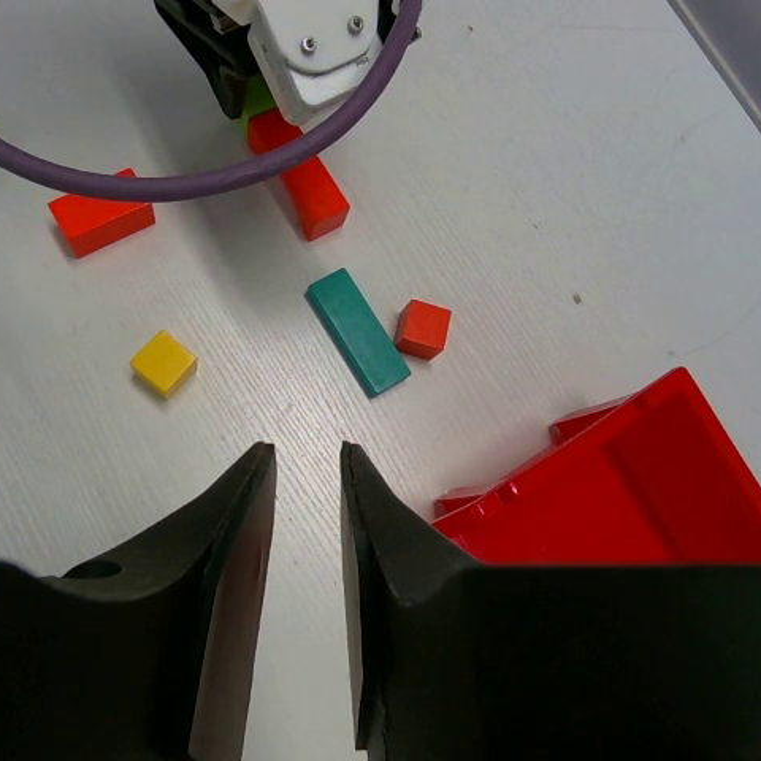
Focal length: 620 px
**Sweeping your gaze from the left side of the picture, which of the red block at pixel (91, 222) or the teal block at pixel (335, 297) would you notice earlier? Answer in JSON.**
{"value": "the red block"}

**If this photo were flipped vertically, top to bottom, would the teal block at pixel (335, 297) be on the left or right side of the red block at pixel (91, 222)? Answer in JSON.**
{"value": "right"}

